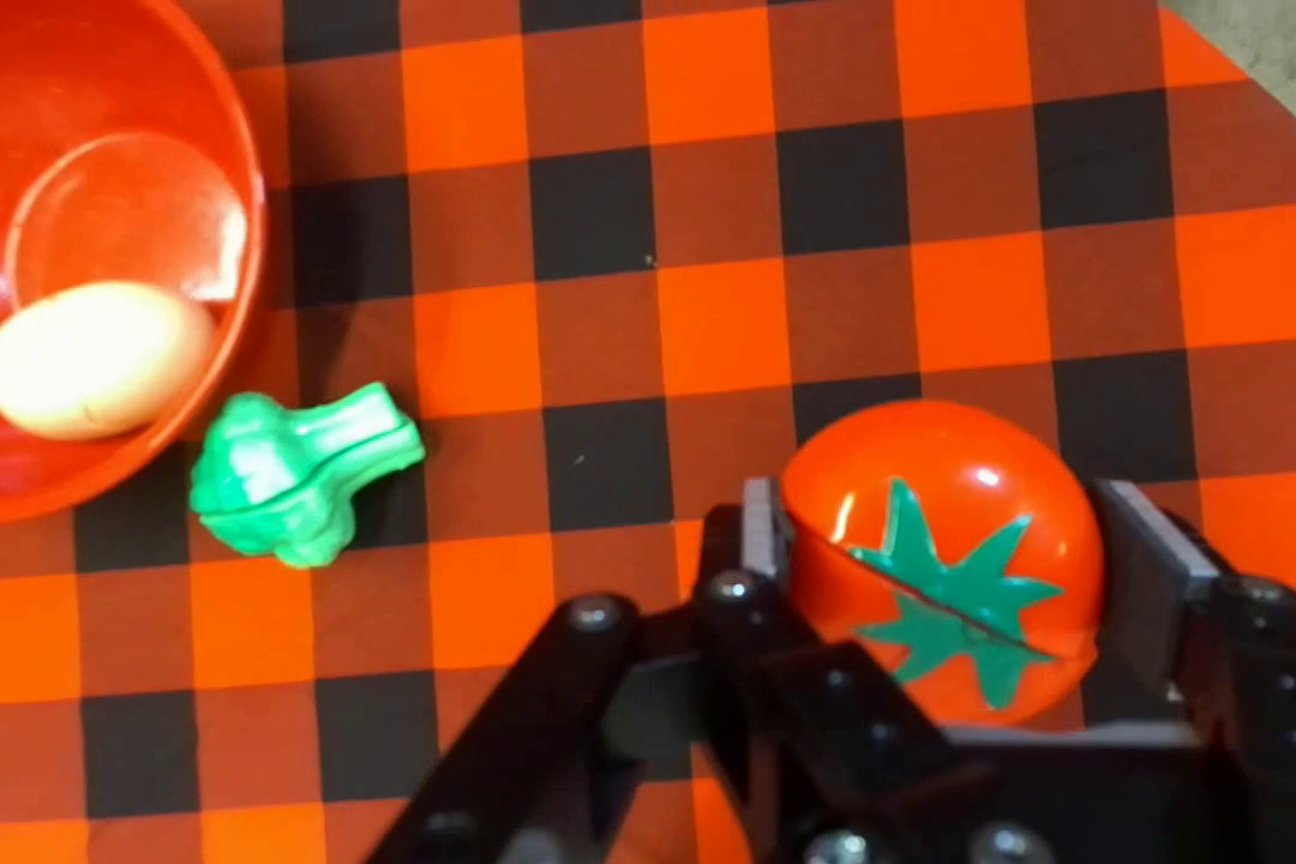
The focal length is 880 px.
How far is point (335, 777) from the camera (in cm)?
28.4
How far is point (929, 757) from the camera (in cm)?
8.6
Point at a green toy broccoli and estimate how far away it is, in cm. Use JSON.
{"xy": [300, 474], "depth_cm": 25.1}
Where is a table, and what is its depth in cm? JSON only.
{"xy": [720, 325], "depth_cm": 27.9}
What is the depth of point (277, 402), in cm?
26.3
